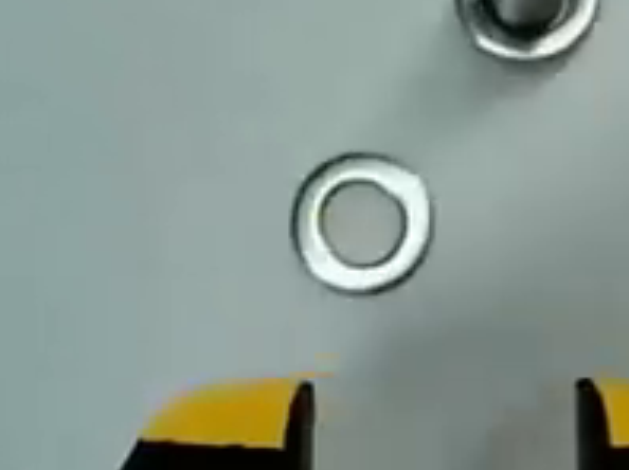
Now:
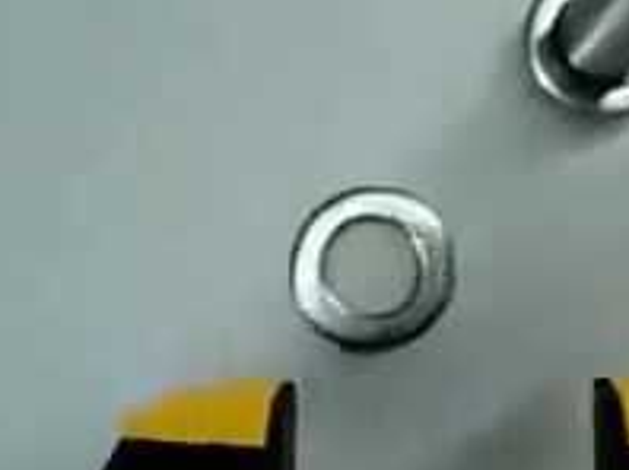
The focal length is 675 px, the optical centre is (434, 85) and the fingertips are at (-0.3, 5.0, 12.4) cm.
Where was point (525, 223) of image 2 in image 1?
[487, 164]
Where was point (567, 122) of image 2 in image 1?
[508, 69]
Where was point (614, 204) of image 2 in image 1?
[565, 143]
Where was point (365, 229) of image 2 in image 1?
[351, 192]
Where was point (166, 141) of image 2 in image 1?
[170, 147]
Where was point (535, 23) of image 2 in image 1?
out of view
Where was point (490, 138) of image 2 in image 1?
[442, 92]
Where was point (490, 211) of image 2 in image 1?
[454, 158]
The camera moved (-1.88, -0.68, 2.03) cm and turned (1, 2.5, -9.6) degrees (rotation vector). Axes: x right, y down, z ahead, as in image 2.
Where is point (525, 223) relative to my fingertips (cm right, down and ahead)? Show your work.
Same point in image 1: (487, 164)
Lens distortion: small
With the camera's turn undone = (487, 164) rotated by (-1, -2.5, 9.6) degrees = (443, 181)
Parallax in x = 443 - 525 = -82 px
Pixels from centre = 443 - 434 = 9 px
Depth = (focal length * move right - pixels from centre * move ahead) / parallax = (675 * (-1.88) - 9 * 2.03) / (-82) = (-1269 - 18.27) / (-82) = -1287.27 / (-82) = 15.7 cm
Right of the camera = (x - centre x) * depth / focal length = (525 - 434) * 15.7 / 675 = 2.1 cm
Down from the camera = (y - centre y) * depth / focal length = (223 - 85) * 15.7 / 675 = 3.2 cm
Offset = (right, down, depth) - fingertips = (2.1, 3.2, 15.7) - (-0.3, 5.0, 12.4) = (2.4, -1.8, 3.3) cm
Between the fingers? no
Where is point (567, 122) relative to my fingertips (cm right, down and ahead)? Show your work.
Same point in image 1: (508, 69)
Lens distortion: small
With the camera's turn undone = (508, 69) rotated by (-1, -2.5, 9.6) degrees = (479, 91)
Parallax in x = 479 - 567 = -88 px
Pixels from centre = 479 - 434 = 45 px
Depth = (focal length * move right - pixels from centre * move ahead) / parallax = (675 * (-1.88) - 45 * 2.03) / (-88) = (-1269 - 91.35) / (-88) = -1360.35 / (-88) = 15.5 cm
Right of the camera = (x - centre x) * depth / focal length = (567 - 434) * 15.5 / 675 = 3.1 cm
Down from the camera = (y - centre y) * depth / focal length = (122 - 85) * 15.5 / 675 = 0.8 cm
Offset = (right, down, depth) - fingertips = (3.1, 0.8, 15.5) - (-0.3, 5.0, 12.4) = (3.4, -4.2, 3.1) cm
Between the fingers? no
